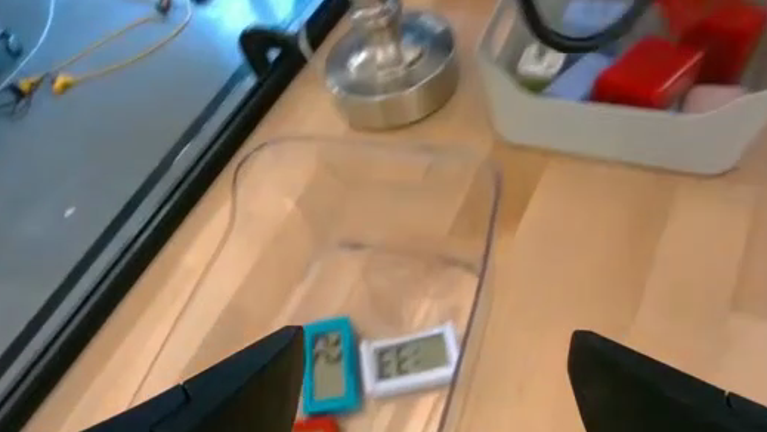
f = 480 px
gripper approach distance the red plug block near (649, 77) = 25 cm.
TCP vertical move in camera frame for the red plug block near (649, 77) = Up.
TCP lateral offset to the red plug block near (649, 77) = 17 cm right.
